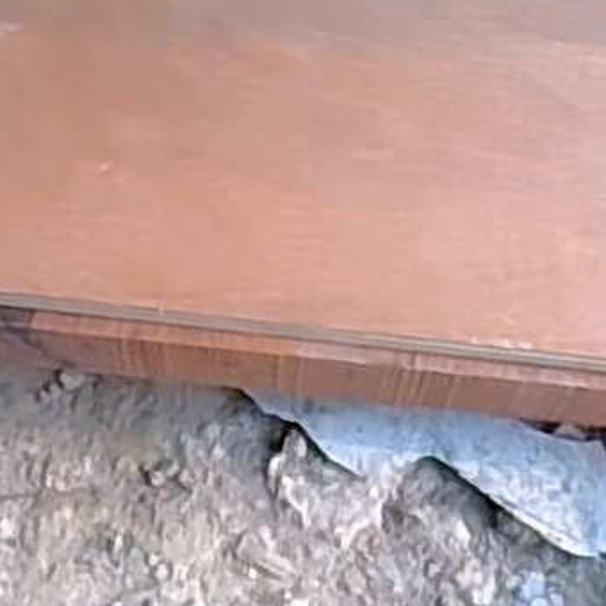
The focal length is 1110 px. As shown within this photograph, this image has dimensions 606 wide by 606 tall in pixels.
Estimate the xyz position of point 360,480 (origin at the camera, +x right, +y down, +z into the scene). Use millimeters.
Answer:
(26, 79, 509)

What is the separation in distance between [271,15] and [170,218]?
0.373 feet

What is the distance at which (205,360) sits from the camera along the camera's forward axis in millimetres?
446

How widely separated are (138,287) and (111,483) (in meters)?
0.119

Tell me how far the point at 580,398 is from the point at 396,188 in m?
0.111

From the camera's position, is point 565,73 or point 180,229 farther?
point 565,73

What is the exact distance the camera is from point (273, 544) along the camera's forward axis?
0.500 meters

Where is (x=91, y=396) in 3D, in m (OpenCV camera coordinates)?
(-0.098, 0.043, 0.520)

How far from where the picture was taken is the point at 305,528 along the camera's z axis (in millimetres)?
502

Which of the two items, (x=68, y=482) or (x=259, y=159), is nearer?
(x=259, y=159)

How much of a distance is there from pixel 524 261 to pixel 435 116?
0.076 m

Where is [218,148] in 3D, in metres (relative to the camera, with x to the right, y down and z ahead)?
(-0.036, -0.065, 0.464)

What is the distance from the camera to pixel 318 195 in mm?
455

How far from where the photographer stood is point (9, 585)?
1.602 ft

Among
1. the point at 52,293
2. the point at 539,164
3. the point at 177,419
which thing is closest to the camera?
the point at 52,293

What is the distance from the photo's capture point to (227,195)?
1.491 ft

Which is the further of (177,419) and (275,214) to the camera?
(177,419)

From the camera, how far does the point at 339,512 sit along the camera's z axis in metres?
0.506

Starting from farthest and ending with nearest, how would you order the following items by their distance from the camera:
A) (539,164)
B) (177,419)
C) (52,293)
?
(177,419)
(539,164)
(52,293)

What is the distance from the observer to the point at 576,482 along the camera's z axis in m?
0.513

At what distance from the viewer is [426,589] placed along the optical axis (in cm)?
50.2

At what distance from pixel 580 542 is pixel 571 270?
0.130 meters

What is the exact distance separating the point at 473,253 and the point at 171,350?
4.96 inches
